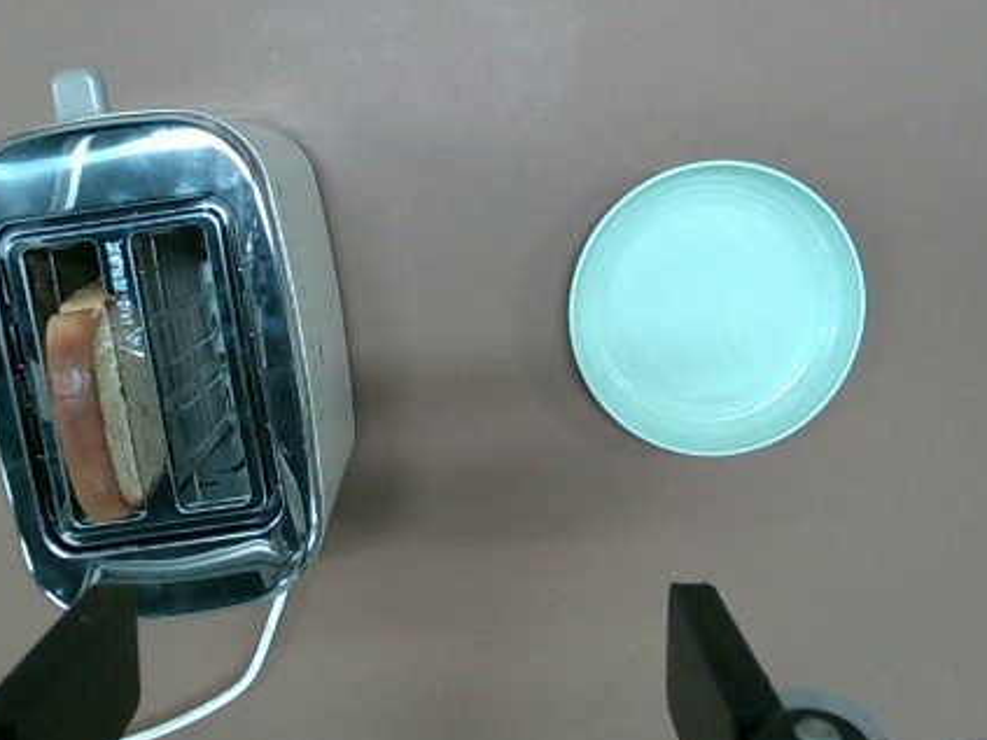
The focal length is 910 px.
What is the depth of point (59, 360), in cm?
39.2
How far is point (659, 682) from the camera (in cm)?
64.8
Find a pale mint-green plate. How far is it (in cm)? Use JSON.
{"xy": [717, 297], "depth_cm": 61.2}
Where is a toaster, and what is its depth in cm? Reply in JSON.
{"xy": [187, 211], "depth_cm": 42.4}
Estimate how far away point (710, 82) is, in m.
0.602
